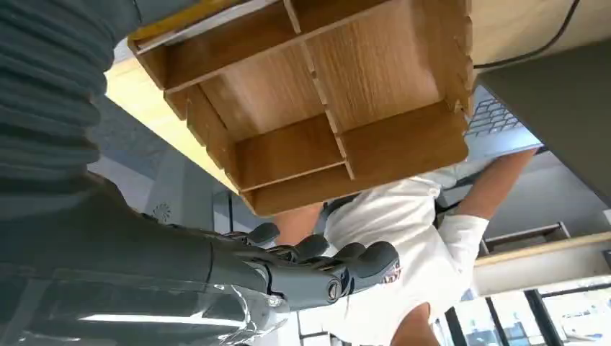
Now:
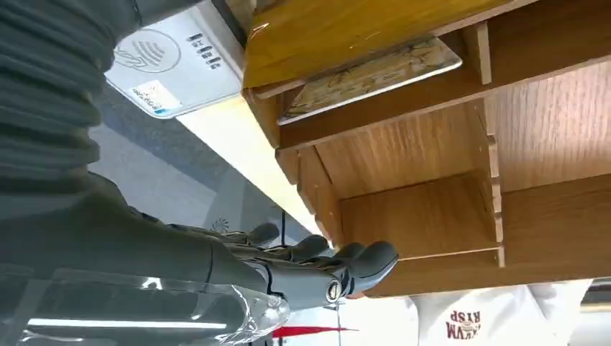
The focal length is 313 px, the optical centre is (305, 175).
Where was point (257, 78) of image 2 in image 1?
[138, 33]
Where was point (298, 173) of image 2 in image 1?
[187, 112]
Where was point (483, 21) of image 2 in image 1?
out of view
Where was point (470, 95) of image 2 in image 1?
[289, 41]
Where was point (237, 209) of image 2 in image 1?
[178, 193]
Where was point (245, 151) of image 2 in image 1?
[159, 112]
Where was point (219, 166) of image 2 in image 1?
[158, 155]
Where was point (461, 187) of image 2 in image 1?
[323, 123]
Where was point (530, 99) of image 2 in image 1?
[356, 51]
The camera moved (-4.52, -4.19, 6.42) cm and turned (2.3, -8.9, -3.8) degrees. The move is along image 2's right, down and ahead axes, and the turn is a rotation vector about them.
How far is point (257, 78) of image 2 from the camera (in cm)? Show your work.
In image 1: (138, 33)
Lens distortion: small
Corrected for the turn = (138, 33) rotated by (-2.3, 8.9, 3.8) degrees = (207, 48)
Shift in x = 207 - 257 = -50 px
Pixels from centre = 207 - 305 = -98 px
Depth = (focal length * move right - pixels from centre * move ahead) / shift = (313 * (-4.52) - (-98) * 6.42) / (-50) = (-1414.76 - (-629.16)) / (-50) = -785.6 / (-50) = 15.7 cm
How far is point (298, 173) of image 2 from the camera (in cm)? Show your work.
In image 1: (187, 112)
Lens distortion: small
Corrected for the turn = (187, 112) rotated by (-2.3, 8.9, 3.8) degrees = (244, 122)
Shift in x = 244 - 298 = -54 px
Pixels from centre = 244 - 305 = -61 px
Depth = (focal length * move right - pixels from centre * move ahead) / shift = (313 * (-4.52) - (-61) * 6.42) / (-54) = (-1414.76 - (-391.62)) / (-54) = -1023.14 / (-54) = 18.9 cm
